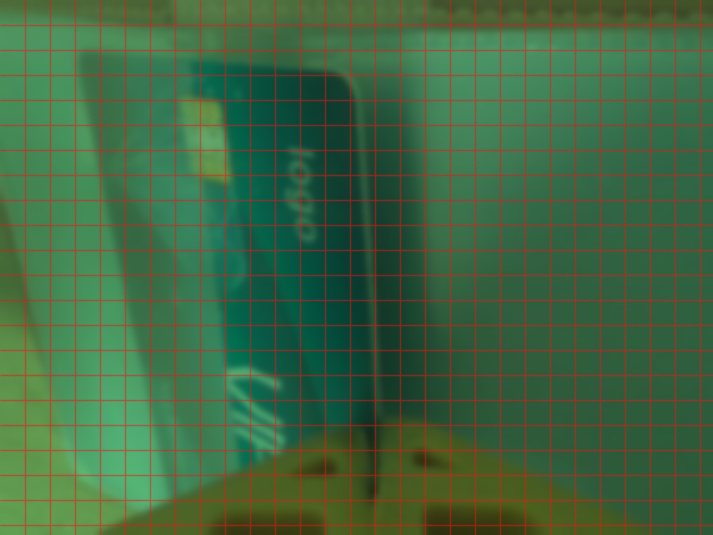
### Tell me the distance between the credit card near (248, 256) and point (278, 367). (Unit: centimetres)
1.7 centimetres

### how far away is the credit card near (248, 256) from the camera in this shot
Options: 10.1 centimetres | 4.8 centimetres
10.1 centimetres

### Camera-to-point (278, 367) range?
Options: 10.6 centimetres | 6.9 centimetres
10.6 centimetres

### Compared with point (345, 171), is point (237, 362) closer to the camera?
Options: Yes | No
No

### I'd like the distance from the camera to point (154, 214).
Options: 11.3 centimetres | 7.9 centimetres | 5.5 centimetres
11.3 centimetres

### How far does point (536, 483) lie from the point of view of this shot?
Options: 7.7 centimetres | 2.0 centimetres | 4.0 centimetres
7.7 centimetres

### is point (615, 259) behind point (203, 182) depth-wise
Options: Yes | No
No

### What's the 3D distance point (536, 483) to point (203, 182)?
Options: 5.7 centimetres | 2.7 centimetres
5.7 centimetres

